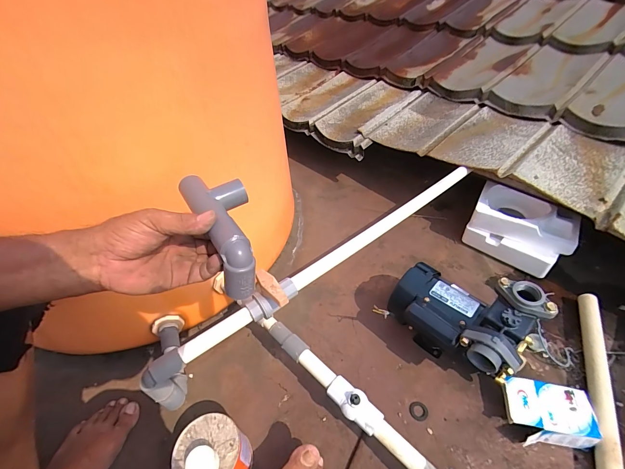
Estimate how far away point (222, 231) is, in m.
0.322
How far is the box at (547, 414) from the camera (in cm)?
51.3
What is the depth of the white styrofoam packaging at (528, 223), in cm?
76.4
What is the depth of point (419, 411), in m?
0.545
